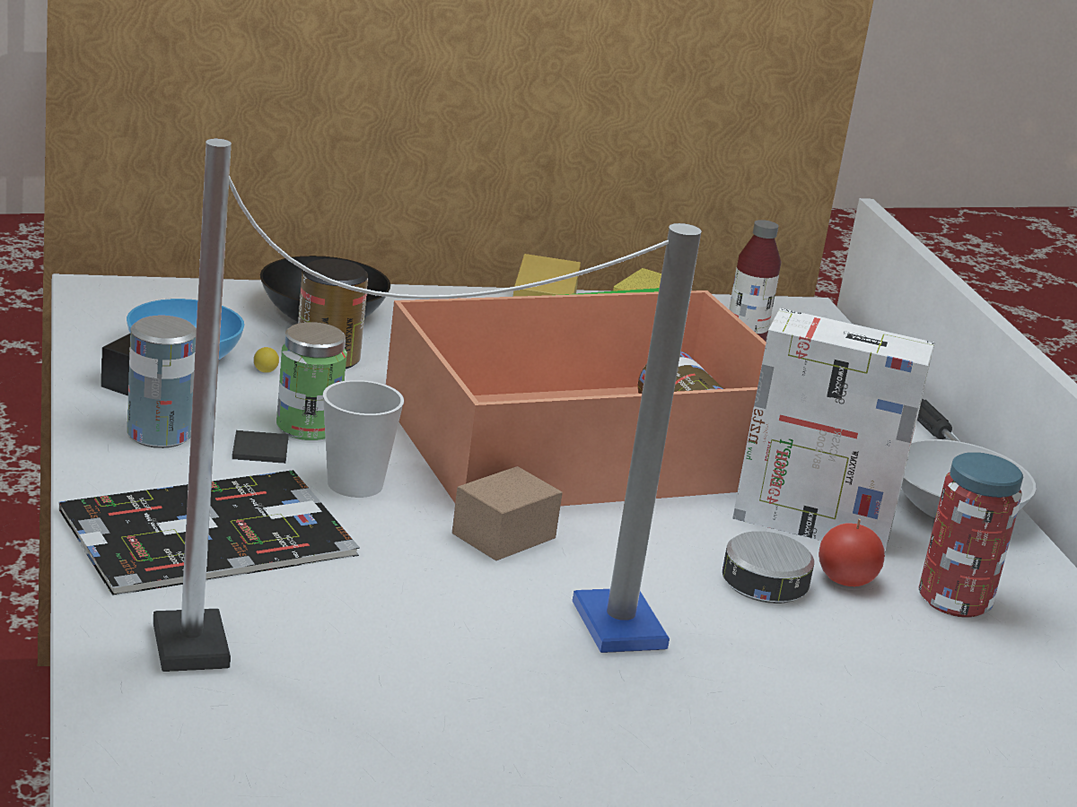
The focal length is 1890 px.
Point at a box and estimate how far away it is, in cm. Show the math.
Pixel: (830, 426)
Opposite edges: (806, 536), (854, 324)
Size in pixels = sqrt((854 - 806)**2 + (536 - 324)**2) = 217 px
Real size ~ 22.2 cm
Depth = focal length * real size / size in pixels = 1890 * 22.2 / 217 = 193.4 cm
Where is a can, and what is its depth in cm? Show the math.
Pixel: (767, 567)
Opposite edges: (725, 559), (811, 575)
Size in pixels = sqrt((811 - 725)**2 + (575 - 559)**2) = 87 px
Real size ~ 8.3 cm
Depth = focal length * real size / size in pixels = 1890 * 8.3 / 87 = 180.3 cm
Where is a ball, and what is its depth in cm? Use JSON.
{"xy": [266, 360], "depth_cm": 209.6}
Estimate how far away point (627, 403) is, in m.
1.889
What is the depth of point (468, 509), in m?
1.807
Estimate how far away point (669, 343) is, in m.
1.585
